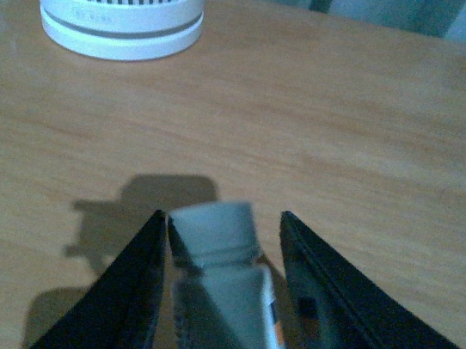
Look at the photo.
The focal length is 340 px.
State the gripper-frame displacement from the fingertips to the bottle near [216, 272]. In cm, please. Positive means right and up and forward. -0.2, 0.0, -1.7
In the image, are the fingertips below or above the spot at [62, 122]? below
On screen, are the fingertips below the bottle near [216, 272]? no
